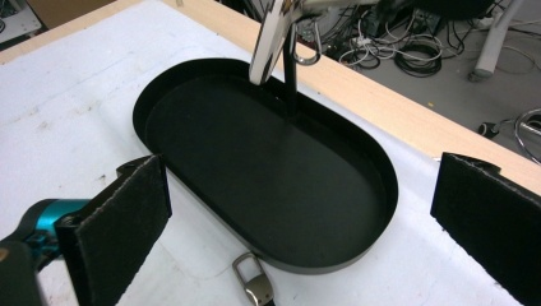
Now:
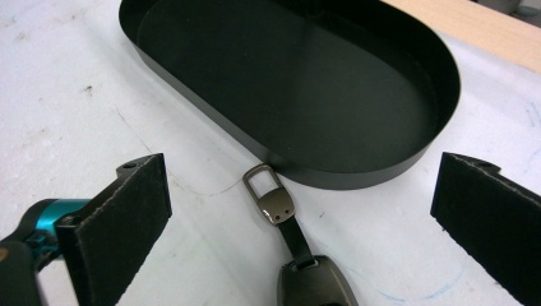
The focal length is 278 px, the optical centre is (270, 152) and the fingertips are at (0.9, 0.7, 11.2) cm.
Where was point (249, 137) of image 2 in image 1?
[235, 231]
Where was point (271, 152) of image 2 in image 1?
[253, 246]
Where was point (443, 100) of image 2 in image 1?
[390, 195]
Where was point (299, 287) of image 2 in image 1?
out of view
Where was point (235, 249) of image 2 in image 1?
out of view
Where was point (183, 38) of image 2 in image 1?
[183, 133]
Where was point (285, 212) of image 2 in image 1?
[265, 296]
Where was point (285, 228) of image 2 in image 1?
out of view
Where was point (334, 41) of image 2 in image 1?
[307, 140]
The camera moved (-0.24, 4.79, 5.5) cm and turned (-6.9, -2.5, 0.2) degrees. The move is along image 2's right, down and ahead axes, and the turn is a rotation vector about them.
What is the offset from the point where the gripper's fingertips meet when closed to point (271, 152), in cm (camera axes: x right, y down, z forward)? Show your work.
Same point in image 1: (253, 246)
Lens distortion: small
Corrected for the turn = (253, 246) rotated by (6.9, 2.5, -0.2) degrees = (266, 210)
Disparity in y = 210 - 152 = 58 px
Pixels from centre = 210 - 152 = 58 px
Depth = (focal length * move down - pixels from centre * move ahead) / disparity = (278 * 4.79 - 58 * 5.5) / 58 = (1331.62 - 319) / 58 = 1012.62 / 58 = 17.5 cm
Right of the camera = (x - centre x) * depth / focal length = (271 - 270) * 17.5 / 278 = 0.1 cm
Down from the camera = (y - centre y) * depth / focal length = (152 - 152) * 17.5 / 278 = 0.0 cm
From the fingertips = (right, down, depth) - fingertips = (0.1, 0.0, 17.5) - (0.9, 0.7, 11.2) = (-0.8, -0.7, 6.3) cm
If I closed now, would that point be between the fingertips? no
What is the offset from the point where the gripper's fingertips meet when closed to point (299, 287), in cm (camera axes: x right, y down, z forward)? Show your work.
Same point in image 1: out of view, so can't triangulate
Depth by eye ~ 14.1 cm
Right of the camera = (x - centre x) * depth / focal length = (299 - 270) * 14.1 / 278 = 1.5 cm
Down from the camera = (y - centre y) * depth / focal length = (287 - 152) * 14.1 / 278 = 6.8 cm
From the fingertips = (right, down, depth) - fingertips = (1.5, 6.8, 14.1) - (0.9, 0.7, 11.2) = (0.6, 6.1, 2.9) cm
If I closed now, would that point be between the fingertips? no
